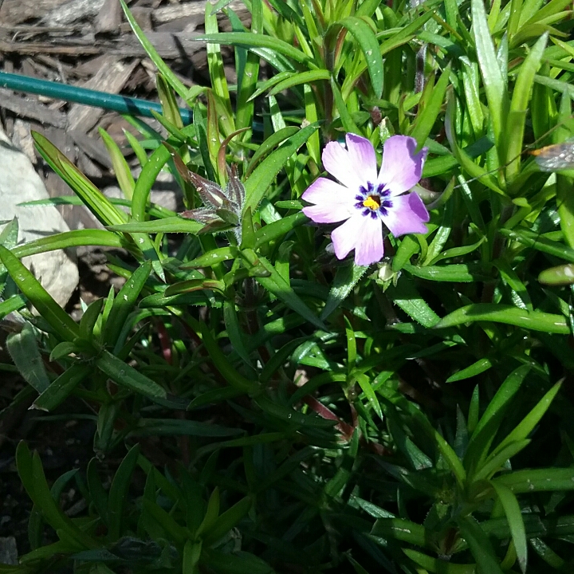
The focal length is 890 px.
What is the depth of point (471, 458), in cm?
13.8
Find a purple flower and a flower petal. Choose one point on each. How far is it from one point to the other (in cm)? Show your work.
Purple flower: at (369, 194), depth ≈ 14.5 cm
Flower petal: at (401, 164), depth ≈ 13.8 cm
Offset in the image plane ≈ 0.6 cm
Depth offset = 14.5 - 13.8 = 0.7 cm
Distance = √(offset in the image plane² + depth offset²) = √(0.6² + 0.7²) = 0.9 cm
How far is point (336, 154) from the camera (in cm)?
14.5
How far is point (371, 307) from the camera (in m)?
0.184
